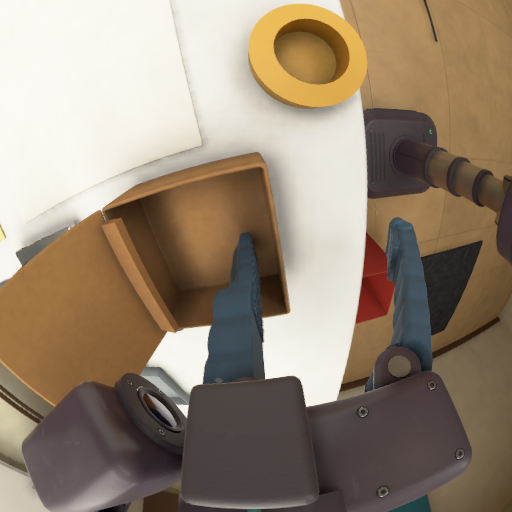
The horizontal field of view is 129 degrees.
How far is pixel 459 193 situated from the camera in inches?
20.15

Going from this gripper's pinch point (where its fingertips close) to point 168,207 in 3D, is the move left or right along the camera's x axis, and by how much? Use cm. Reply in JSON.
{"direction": "left", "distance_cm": 8.0}

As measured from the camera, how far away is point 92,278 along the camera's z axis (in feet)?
0.416

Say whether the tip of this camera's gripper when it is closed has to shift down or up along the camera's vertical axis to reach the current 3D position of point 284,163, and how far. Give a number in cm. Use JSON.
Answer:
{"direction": "up", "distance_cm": 7.2}

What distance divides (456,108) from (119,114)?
1687 millimetres

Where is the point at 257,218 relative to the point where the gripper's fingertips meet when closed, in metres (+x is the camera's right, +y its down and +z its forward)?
(0.002, -0.028, 0.002)

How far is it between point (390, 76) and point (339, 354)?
1276 mm

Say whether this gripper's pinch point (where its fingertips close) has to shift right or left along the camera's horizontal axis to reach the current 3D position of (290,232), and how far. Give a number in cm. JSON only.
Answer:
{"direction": "right", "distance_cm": 3.4}

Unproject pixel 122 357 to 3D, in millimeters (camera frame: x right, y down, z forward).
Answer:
(-105, 80, 145)

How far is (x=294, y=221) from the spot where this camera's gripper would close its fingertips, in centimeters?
4.6

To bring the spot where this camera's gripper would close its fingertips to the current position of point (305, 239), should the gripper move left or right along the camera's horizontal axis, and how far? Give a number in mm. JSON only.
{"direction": "right", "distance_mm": 50}

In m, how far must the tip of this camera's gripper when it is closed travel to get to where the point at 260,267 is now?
0.038

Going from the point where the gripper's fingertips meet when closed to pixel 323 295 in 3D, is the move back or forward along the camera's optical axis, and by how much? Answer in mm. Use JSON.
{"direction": "forward", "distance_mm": 63}

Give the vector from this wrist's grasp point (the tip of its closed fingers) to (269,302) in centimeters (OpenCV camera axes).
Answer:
(1.3, 5.0, 0.4)

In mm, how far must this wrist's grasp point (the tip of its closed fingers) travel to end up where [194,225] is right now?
61

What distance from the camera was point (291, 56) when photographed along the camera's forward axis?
131mm

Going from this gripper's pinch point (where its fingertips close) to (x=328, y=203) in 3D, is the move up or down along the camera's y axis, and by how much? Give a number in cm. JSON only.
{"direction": "up", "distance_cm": 4.3}

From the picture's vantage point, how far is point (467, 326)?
207.8 centimetres

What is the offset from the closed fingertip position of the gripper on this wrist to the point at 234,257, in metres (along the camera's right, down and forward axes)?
(-0.017, 0.008, -0.022)

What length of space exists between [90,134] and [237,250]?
0.178 meters
